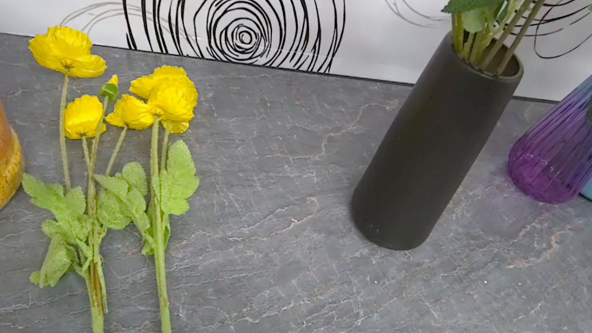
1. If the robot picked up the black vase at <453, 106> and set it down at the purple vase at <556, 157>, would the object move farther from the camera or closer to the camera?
farther
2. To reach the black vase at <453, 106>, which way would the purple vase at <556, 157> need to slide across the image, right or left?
left
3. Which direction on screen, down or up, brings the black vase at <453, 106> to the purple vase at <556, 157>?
down
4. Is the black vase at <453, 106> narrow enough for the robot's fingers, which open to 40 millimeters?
no
